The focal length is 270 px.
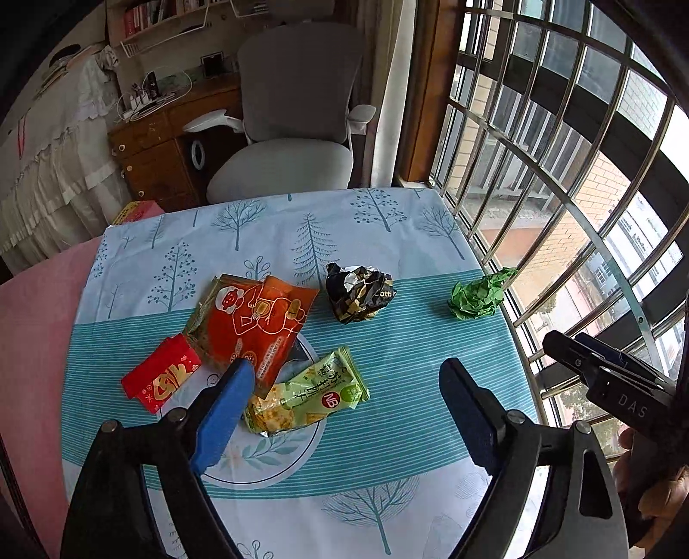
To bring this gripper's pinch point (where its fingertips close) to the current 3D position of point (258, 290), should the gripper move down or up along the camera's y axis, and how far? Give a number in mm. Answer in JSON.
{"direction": "up", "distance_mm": 35}

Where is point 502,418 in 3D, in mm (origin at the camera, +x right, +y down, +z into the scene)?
(51, 41, 67)

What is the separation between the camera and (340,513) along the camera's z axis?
186 mm

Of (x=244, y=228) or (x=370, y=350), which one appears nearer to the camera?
(x=370, y=350)

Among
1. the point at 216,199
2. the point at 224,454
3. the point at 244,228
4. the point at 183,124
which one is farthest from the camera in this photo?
the point at 183,124

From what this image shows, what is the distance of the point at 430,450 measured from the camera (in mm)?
221

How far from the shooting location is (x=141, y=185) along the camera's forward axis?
978 mm

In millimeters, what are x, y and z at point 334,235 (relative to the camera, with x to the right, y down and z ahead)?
(-13, -79, 374)

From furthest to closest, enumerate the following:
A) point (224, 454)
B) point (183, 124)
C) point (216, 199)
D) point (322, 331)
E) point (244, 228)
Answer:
point (183, 124) → point (216, 199) → point (244, 228) → point (322, 331) → point (224, 454)

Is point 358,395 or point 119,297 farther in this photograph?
point 119,297

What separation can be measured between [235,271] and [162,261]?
137 mm

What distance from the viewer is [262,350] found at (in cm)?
23.5

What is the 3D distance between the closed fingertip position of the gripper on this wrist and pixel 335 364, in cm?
13.8

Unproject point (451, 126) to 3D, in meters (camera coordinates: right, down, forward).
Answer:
(0.400, -0.610, 0.782)

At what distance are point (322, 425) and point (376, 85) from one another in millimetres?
962

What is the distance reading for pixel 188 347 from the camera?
0.754ft

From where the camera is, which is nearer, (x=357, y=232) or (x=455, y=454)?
(x=455, y=454)

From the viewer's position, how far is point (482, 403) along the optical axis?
7.4 cm

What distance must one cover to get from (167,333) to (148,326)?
38 millimetres

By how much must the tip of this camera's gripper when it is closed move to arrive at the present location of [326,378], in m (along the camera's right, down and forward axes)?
(-0.016, 0.053, 0.125)

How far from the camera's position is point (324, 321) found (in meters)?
0.299

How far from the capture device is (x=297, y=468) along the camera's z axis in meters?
0.211

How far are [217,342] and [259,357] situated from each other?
6.0cm

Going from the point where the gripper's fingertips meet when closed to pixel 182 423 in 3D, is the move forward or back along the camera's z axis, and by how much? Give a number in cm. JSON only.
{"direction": "back", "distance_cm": 6.4}

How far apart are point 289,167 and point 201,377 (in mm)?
741

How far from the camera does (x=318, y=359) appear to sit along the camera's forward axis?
27.4 centimetres

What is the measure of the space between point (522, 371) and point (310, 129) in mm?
1001
